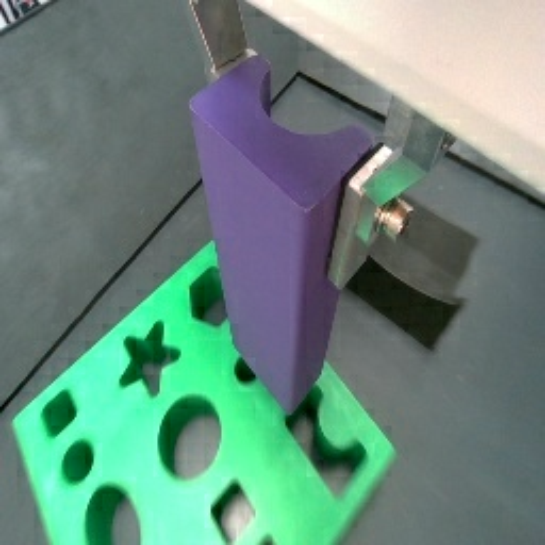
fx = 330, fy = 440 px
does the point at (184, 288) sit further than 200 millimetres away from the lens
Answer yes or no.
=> Yes
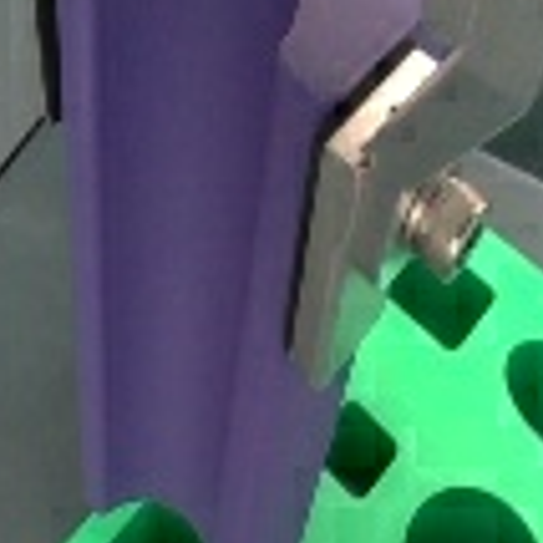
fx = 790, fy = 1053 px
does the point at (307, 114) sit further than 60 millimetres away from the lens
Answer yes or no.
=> Yes
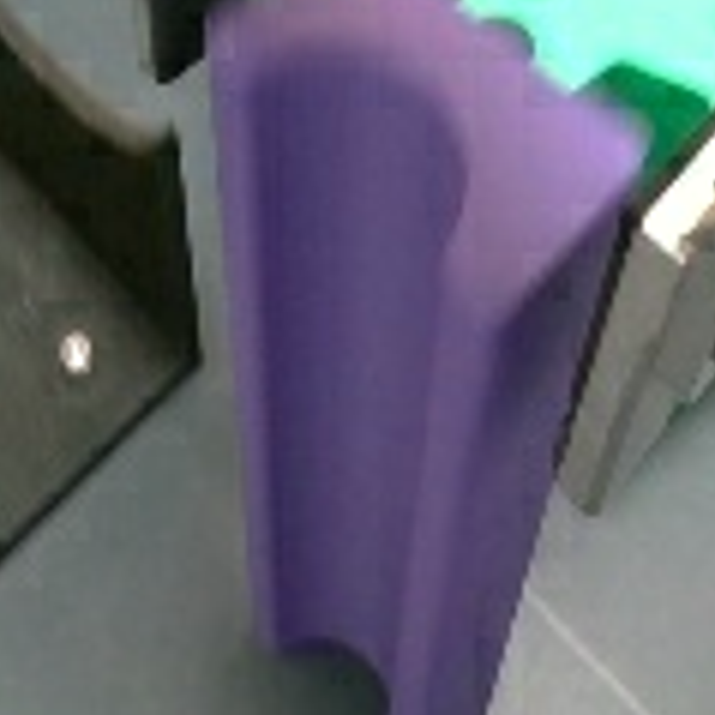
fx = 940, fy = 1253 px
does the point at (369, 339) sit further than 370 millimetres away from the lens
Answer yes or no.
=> No
